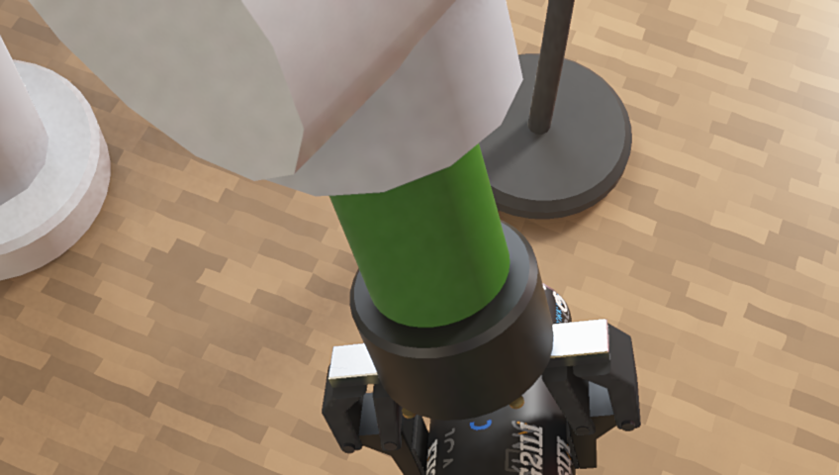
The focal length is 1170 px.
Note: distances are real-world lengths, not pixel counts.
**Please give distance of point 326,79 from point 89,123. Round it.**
0.47m

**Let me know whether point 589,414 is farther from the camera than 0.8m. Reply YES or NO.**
NO

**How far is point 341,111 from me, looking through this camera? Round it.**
0.24m

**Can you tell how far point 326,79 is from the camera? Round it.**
0.22m

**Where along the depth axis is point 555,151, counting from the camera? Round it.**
0.67m

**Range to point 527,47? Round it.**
0.73m

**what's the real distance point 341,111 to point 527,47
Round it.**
0.51m

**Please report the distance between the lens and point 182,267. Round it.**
0.65m

